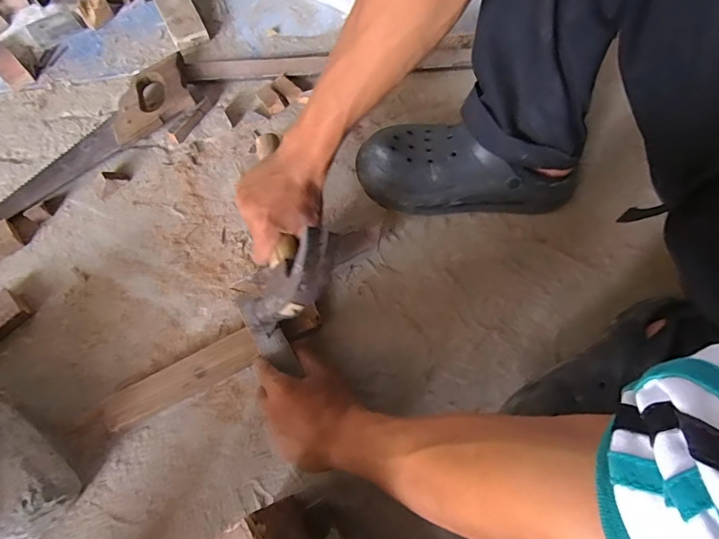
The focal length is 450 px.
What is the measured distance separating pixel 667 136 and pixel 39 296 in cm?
68.8

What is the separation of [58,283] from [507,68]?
22.27 inches

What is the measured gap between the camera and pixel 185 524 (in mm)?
444

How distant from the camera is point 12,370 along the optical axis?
50.1cm

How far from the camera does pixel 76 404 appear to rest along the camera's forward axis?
1.594 ft

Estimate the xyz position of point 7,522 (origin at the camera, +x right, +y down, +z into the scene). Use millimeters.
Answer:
(-300, 215, 385)

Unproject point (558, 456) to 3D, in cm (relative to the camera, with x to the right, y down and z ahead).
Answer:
(8.4, 7.9, 18.9)

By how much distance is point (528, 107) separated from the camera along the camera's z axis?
1.549 feet

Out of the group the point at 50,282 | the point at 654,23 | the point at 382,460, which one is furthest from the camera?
the point at 50,282

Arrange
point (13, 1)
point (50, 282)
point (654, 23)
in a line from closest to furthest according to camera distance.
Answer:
point (654, 23), point (50, 282), point (13, 1)

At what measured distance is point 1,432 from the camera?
41.8cm

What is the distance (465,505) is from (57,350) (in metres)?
0.492

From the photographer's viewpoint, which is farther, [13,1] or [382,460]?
[13,1]

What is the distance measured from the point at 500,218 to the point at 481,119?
0.443ft

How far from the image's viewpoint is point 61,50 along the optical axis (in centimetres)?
67.1

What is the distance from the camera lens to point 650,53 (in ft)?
1.271

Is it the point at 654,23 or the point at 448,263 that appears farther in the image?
the point at 448,263

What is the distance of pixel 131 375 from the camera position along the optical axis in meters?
0.499

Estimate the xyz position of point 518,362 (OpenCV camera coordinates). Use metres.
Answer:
(0.180, 0.105, 0.505)

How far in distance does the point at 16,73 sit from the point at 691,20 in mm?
798

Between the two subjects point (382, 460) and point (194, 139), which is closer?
point (382, 460)

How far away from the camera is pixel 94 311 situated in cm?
52.8

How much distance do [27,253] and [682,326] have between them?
2.345 feet
